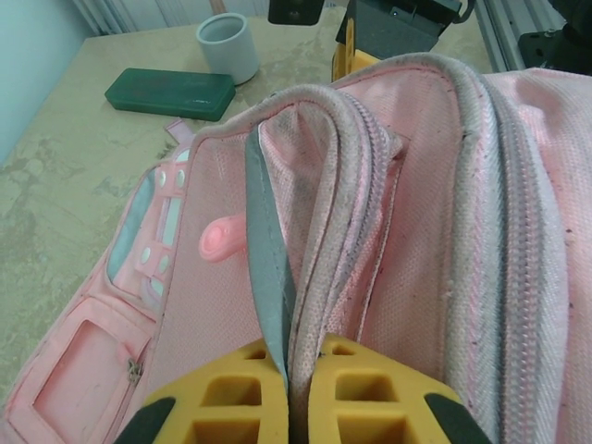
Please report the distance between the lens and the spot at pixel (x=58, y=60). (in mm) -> 681
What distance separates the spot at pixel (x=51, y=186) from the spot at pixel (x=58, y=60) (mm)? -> 332
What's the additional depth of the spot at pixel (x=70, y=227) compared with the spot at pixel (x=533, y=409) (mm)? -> 379
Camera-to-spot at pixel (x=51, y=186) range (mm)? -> 500
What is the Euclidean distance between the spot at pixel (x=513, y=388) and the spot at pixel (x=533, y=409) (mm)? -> 5
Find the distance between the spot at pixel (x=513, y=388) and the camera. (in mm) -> 75
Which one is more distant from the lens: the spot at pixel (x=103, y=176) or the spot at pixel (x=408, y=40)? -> spot at pixel (x=103, y=176)
